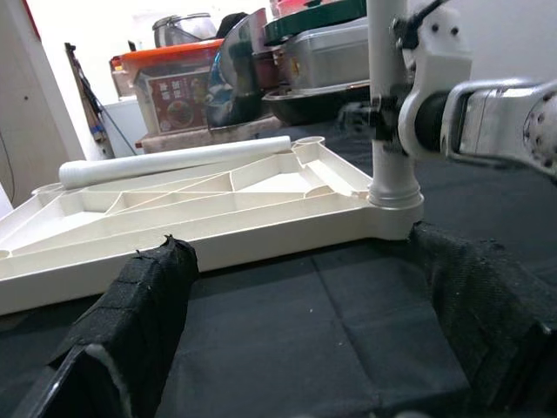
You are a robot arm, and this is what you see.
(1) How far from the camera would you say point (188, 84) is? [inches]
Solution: It's roughly 46.1 inches from the lens.
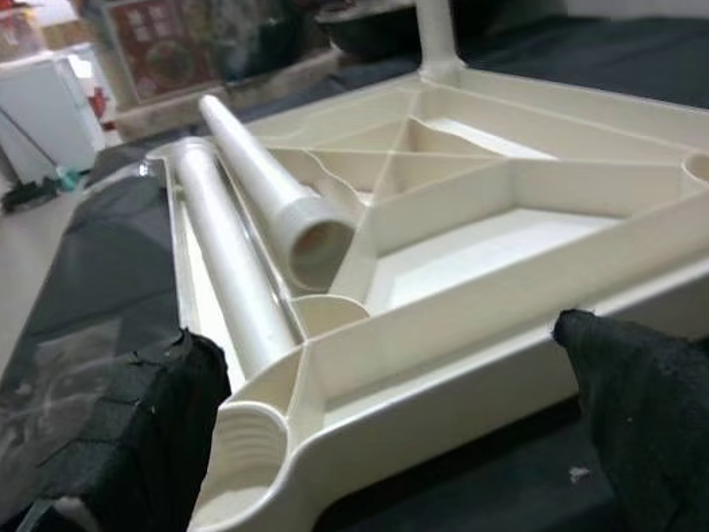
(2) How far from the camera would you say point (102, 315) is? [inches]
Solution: It's roughly 14.1 inches from the lens.
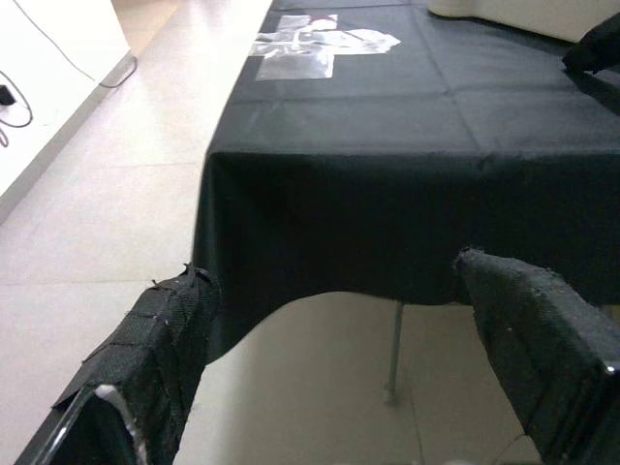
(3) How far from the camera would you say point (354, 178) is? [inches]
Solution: It's roughly 8.0 inches from the lens.
